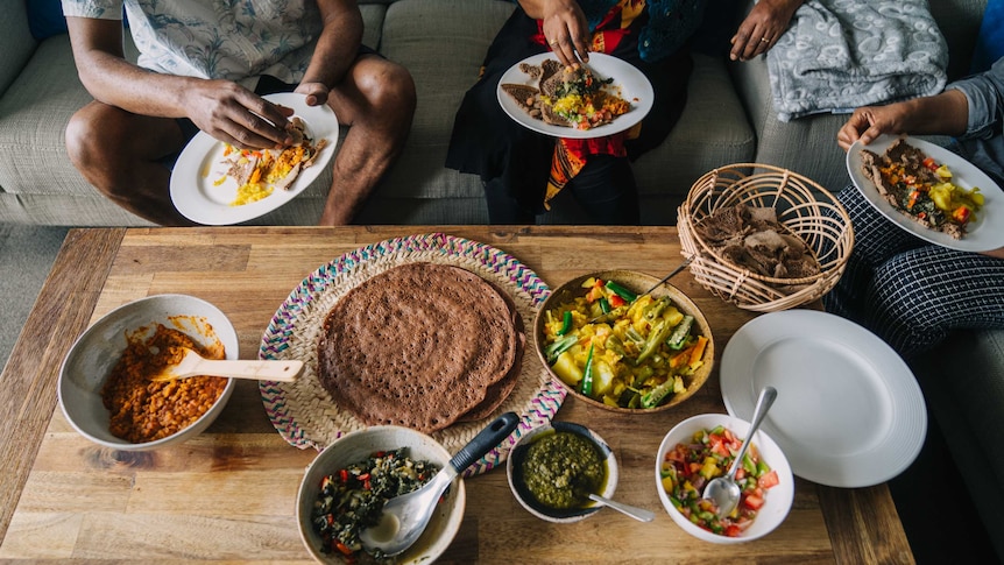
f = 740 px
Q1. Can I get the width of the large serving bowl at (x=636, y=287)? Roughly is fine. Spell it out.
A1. twenty-three centimetres

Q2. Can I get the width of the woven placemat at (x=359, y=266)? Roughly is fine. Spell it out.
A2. thirty-six centimetres

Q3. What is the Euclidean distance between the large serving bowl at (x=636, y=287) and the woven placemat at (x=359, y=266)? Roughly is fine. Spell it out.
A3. thirty-nine centimetres

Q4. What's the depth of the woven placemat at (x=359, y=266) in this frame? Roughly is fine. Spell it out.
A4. one hundred six centimetres

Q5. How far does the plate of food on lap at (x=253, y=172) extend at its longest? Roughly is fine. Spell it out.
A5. twenty-seven centimetres

